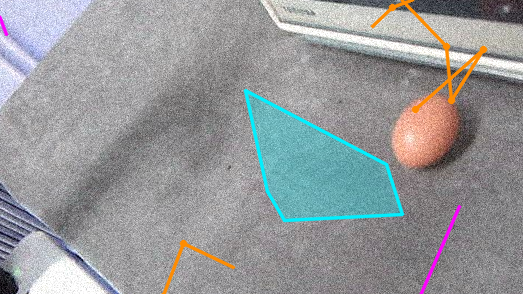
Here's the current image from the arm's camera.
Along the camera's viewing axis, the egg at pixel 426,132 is 14 inches out.
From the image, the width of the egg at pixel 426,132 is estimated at 2 inches.
